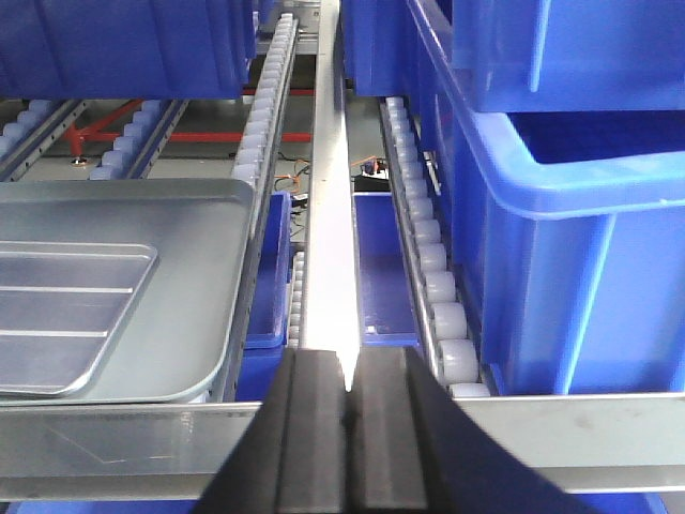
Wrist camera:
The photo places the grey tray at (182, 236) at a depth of 17.8 inches.
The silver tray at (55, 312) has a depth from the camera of 14.8 inches.
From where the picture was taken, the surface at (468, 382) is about 13.4 inches away.
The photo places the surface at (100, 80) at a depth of 25.5 inches.
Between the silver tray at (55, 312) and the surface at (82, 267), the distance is 2.0 inches.
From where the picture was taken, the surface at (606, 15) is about 10.2 inches away.
